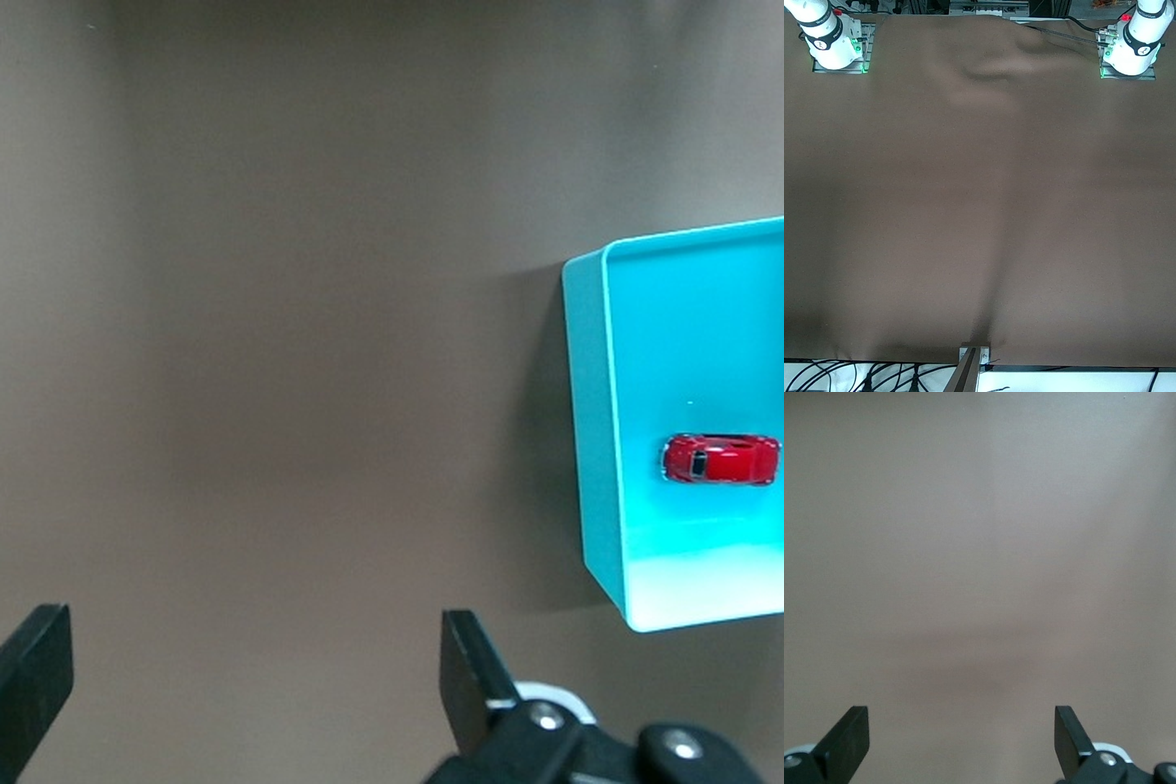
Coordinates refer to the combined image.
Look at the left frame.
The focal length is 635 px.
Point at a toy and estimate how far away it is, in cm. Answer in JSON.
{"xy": [719, 459], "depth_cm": 55.7}
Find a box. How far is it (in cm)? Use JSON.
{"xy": [588, 443], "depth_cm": 55.3}
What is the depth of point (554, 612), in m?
0.62
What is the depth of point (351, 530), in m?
0.60
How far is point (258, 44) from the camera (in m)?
0.54
